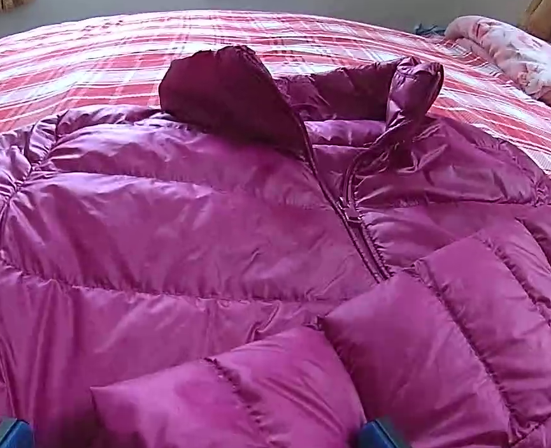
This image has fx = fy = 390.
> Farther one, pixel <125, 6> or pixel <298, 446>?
Pixel <125, 6> sits farther back.
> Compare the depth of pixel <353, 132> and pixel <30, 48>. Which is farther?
Pixel <30, 48> is further away.
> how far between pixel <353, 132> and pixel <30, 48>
The distance is about 758 millimeters.
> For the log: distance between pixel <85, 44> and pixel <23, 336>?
That's roughly 697 millimeters.
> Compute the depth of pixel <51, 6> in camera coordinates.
That's 1592 millimeters.
